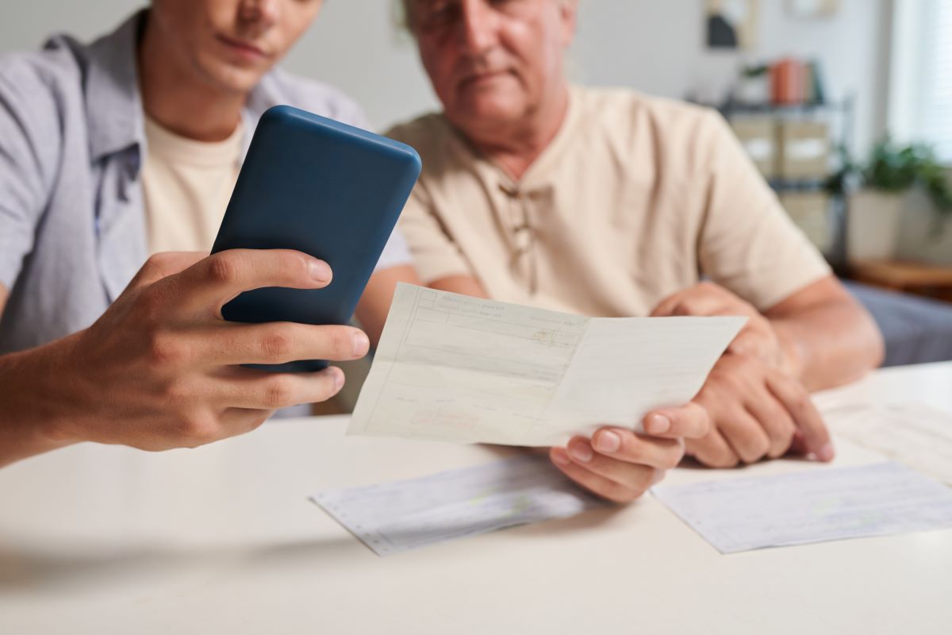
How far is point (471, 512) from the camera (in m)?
0.725
